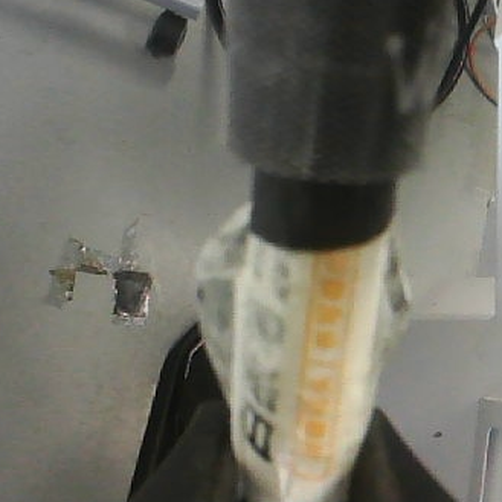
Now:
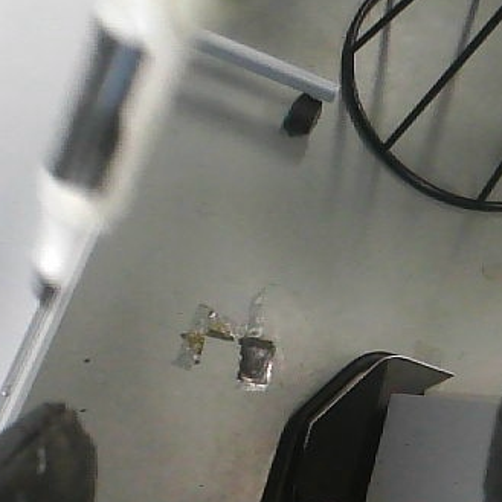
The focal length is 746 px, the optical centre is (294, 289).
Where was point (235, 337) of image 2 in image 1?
[109, 272]
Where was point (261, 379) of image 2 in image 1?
[139, 312]
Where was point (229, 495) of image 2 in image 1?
[111, 430]
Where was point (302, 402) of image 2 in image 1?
[183, 332]
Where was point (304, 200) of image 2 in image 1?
[173, 125]
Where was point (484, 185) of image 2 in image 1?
hidden
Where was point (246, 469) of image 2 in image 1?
[128, 403]
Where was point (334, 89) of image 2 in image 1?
[199, 5]
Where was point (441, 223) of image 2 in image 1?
hidden
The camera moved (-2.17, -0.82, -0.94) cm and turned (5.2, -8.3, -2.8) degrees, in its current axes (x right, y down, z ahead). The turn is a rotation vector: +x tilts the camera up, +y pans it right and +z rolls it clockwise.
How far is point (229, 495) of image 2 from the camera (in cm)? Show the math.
In image 1: (111, 430)
Lens distortion: small
Corrected for the turn = (111, 430) rotated by (-5.2, 8.3, 2.8) degrees = (212, 491)
Disparity in x = 212 - 229 = -17 px
Pixels from centre = 212 - 294 = -82 px
Depth = (focal length * move right - pixels from centre * move ahead) / disparity = (746 * (-2.17) - (-82) * (-0.94)) / (-17) = (-1618.82 - 77.08) / (-17) = -1695.9 / (-17) = 99.8 cm
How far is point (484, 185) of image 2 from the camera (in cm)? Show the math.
In image 1: hidden, so can't triangulate
Depth by eye ~ 125.8 cm
